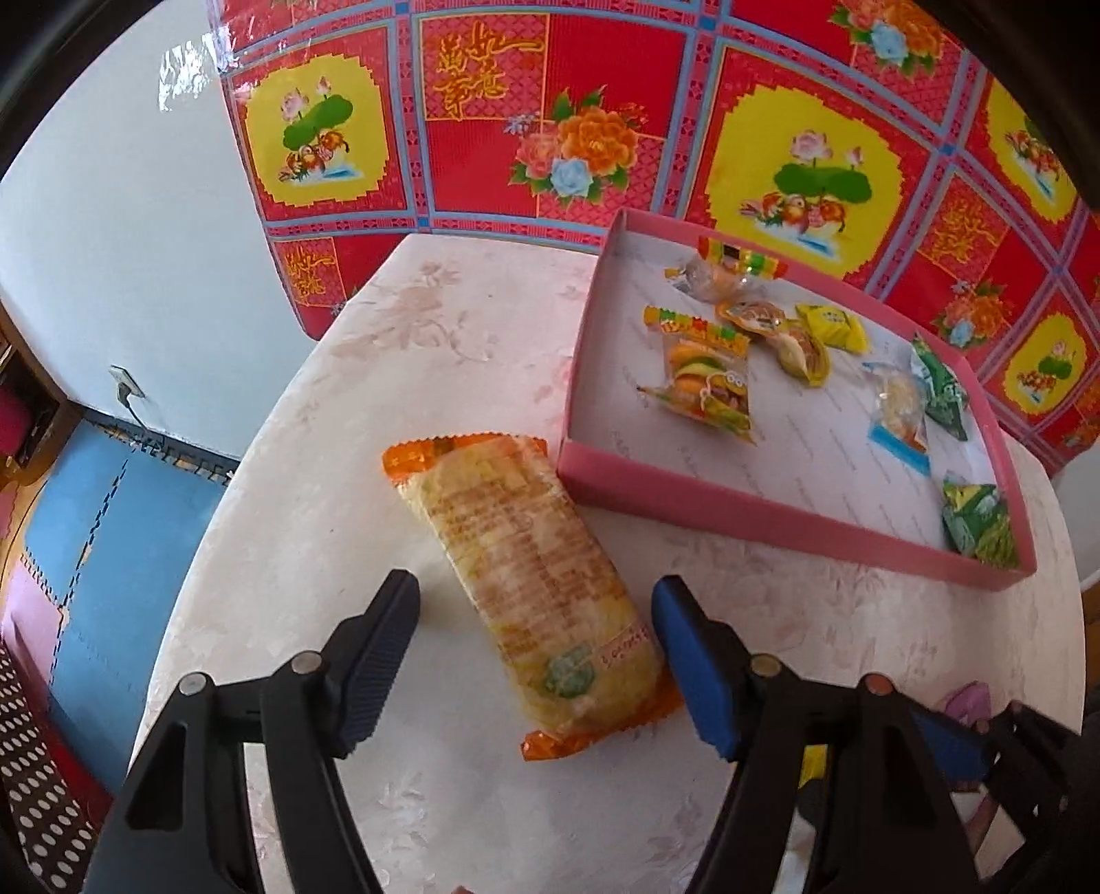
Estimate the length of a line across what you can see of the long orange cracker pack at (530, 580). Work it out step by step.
Actual size ≈ 3.7 cm
Edges: (475, 608), (601, 545)
Size in pixels = sqrt((601 - 475)^2 + (608 - 545)^2) = 141 px
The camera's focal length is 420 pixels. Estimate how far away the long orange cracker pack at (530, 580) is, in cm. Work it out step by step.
Depth = focal length * actual size / size in pixels = 420 * 3.7 / 141 = 11.0 cm
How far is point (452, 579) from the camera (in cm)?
12.5
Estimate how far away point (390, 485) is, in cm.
13.9
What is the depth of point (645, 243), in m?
0.209
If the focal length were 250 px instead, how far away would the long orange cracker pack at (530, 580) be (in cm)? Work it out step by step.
Depth = focal length * actual size / size in pixels = 250 * 3.7 / 141 = 6.6 cm
